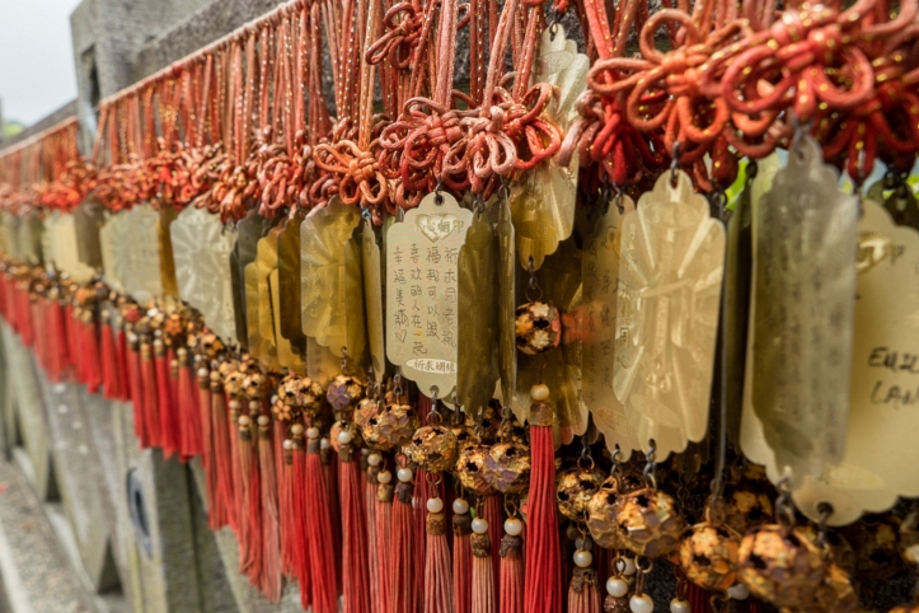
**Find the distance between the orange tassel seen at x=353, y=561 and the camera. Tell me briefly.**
Looking through the camera, the orange tassel seen at x=353, y=561 is about 36 centimetres away.

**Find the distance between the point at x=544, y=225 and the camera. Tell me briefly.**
Looking through the camera, the point at x=544, y=225 is about 25 centimetres away.

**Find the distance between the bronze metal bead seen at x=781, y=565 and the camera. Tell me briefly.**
Looking through the camera, the bronze metal bead seen at x=781, y=565 is about 19 centimetres away.

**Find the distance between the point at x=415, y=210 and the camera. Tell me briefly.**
Looking through the camera, the point at x=415, y=210 is about 28 centimetres away.

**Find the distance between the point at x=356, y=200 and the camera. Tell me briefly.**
Looking through the camera, the point at x=356, y=200 is about 32 centimetres away.

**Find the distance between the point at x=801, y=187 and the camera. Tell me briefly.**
Looking through the camera, the point at x=801, y=187 is about 18 centimetres away.

